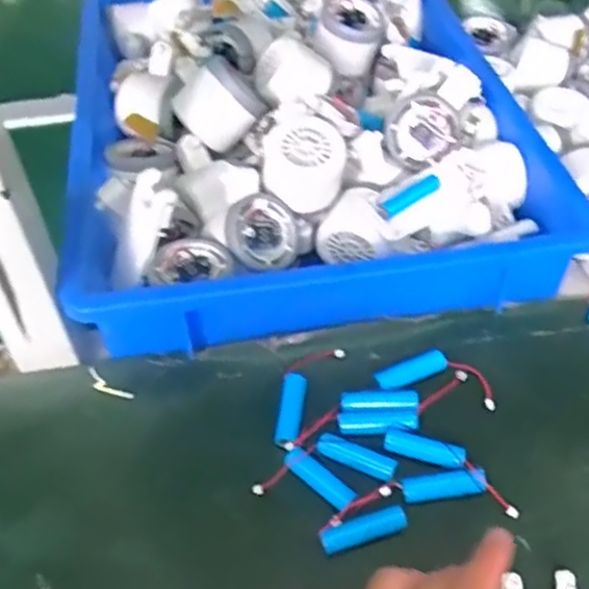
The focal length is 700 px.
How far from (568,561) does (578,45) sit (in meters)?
0.550

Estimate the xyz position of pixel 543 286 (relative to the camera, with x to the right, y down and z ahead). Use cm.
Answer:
(18.3, -0.6, 50.6)

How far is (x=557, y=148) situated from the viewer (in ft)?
1.930

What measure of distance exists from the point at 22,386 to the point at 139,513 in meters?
0.119

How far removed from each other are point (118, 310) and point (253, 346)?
0.099 meters

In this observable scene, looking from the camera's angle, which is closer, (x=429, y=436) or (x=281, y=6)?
(x=429, y=436)

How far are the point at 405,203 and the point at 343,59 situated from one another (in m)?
0.226

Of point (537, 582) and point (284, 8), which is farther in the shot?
point (284, 8)

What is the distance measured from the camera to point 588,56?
0.734 metres

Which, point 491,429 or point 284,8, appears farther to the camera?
point 284,8

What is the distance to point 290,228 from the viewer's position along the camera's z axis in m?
0.525

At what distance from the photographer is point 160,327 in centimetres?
46.2

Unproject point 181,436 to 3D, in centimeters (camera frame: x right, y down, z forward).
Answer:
(-7.5, 9.5, 46.6)

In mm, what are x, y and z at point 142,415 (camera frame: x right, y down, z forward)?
(-102, 82, 474)

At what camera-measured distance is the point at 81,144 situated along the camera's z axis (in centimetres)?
56.9

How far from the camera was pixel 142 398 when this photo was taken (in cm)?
48.0

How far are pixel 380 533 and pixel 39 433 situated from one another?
227 mm

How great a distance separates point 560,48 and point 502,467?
47.5 centimetres

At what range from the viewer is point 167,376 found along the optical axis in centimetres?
48.8

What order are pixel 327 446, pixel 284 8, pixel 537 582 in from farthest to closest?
pixel 284 8 > pixel 327 446 > pixel 537 582

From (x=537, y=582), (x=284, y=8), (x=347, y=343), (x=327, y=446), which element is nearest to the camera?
(x=537, y=582)

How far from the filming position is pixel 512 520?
398 millimetres

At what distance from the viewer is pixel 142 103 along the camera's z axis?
24.25 inches
